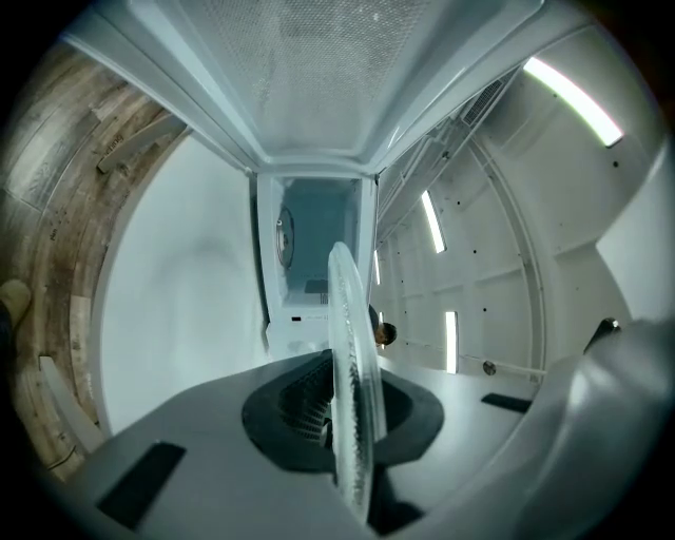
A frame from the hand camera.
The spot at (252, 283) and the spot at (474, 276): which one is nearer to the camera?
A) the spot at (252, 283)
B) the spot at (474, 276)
A

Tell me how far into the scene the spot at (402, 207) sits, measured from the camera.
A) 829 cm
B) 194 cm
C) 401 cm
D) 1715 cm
C

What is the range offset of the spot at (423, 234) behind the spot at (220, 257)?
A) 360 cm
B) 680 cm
A

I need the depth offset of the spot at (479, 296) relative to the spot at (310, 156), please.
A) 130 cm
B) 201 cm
B

